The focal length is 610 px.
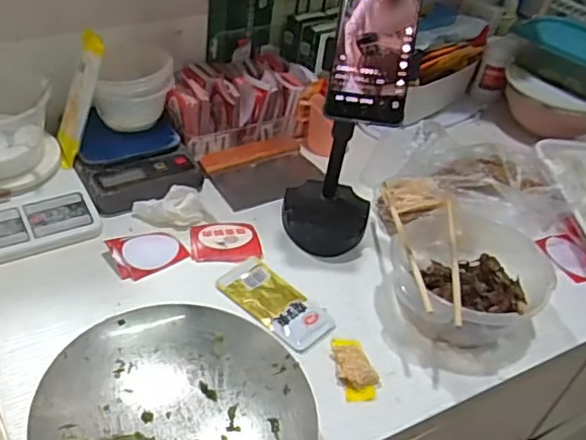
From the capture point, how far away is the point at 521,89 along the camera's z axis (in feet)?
3.153

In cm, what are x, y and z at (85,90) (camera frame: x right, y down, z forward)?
(-24.5, -15.3, 69.9)

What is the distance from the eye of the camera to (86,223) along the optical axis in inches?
26.33

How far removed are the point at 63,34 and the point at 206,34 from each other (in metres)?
0.214

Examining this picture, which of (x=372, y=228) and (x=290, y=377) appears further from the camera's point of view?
(x=372, y=228)

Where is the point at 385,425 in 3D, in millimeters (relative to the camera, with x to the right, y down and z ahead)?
(80, 182, 541)

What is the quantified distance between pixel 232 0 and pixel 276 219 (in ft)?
1.099

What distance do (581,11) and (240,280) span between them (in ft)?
5.201

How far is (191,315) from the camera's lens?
55.4 cm

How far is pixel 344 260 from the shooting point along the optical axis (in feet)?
2.317

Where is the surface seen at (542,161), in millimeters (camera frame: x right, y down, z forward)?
(318, -73, 833)

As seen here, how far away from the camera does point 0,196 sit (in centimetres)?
66.5

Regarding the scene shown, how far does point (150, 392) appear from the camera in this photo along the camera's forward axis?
513mm

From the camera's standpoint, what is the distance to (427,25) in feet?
3.360

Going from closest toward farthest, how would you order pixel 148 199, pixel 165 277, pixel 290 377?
1. pixel 290 377
2. pixel 165 277
3. pixel 148 199

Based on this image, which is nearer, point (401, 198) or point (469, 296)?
point (469, 296)

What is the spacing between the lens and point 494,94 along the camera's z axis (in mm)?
1010

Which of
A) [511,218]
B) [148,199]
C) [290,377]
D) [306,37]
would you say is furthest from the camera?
[306,37]

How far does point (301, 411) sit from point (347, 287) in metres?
0.202

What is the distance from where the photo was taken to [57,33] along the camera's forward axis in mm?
708

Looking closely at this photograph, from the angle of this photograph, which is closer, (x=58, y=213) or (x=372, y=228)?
(x=58, y=213)

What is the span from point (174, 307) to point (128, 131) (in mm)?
318

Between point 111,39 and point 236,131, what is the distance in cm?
19.8
